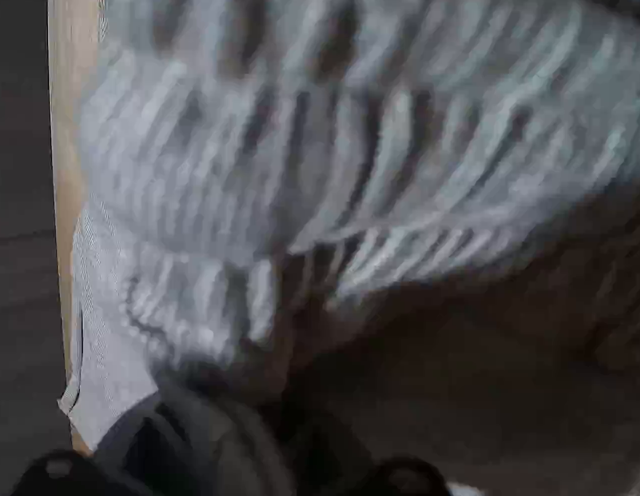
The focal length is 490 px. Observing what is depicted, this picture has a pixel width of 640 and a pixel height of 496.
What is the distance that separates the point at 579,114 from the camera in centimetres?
8.4

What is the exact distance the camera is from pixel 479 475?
11.1 cm

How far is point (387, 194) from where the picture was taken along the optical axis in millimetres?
90

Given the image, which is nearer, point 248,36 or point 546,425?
point 248,36

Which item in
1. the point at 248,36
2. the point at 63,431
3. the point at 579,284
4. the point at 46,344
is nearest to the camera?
the point at 248,36

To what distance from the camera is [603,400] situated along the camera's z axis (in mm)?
103

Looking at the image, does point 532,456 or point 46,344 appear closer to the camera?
point 532,456

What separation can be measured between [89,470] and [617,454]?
104 mm

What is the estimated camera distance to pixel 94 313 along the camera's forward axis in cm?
32.1

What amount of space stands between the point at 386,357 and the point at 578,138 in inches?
2.30

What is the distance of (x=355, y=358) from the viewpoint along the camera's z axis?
0.112 meters

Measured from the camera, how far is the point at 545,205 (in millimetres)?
90

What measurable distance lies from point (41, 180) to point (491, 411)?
931mm

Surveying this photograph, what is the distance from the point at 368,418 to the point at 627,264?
62 mm

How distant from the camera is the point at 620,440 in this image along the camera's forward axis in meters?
0.101

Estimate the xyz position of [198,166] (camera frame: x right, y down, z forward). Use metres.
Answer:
(-0.021, -0.015, 0.085)

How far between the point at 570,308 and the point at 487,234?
0.081ft

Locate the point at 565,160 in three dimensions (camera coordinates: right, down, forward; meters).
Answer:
(0.043, -0.015, 0.086)

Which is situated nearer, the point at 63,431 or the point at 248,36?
the point at 248,36

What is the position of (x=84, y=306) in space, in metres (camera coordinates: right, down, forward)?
(-0.170, 0.044, 0.334)

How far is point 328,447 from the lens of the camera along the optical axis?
8.8 centimetres

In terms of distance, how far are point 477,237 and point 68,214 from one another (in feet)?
1.131

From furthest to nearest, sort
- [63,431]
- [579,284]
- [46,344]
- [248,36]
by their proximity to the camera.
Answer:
[63,431], [46,344], [579,284], [248,36]
